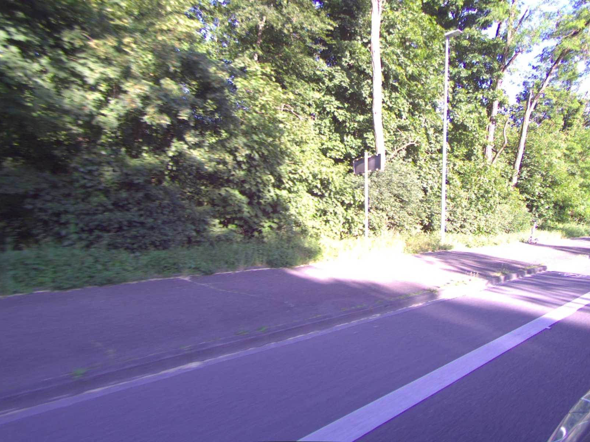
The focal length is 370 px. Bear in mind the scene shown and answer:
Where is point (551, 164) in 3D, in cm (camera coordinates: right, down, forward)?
(1999, -427, 2828)

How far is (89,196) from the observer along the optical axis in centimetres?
731

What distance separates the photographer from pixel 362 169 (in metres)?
12.6

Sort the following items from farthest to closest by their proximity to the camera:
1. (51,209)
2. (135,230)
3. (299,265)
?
1. (299,265)
2. (135,230)
3. (51,209)

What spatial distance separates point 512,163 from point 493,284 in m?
22.5

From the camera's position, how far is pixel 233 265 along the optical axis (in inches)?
324

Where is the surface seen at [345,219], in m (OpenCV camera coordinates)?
(1.85, -0.06, 13.30)

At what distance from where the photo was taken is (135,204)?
7.86 meters

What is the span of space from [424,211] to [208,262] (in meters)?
10.5

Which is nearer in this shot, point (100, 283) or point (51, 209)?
point (100, 283)

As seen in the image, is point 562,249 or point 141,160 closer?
point 141,160

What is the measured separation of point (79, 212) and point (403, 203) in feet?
36.2

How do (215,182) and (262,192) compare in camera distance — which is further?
(215,182)

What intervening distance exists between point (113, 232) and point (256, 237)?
402 cm

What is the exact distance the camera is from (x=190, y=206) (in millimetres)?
8944

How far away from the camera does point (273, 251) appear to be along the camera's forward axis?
8986 millimetres

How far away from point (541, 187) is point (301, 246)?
78.7 ft

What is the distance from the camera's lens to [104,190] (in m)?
7.47

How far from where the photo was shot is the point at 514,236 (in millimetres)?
18821

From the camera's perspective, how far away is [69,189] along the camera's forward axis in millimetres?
7392

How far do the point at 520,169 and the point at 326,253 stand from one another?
23.4m

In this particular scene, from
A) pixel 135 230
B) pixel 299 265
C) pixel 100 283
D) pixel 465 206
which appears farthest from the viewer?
pixel 465 206

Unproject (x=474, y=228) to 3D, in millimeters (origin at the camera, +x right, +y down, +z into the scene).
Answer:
(8788, 352, 17788)
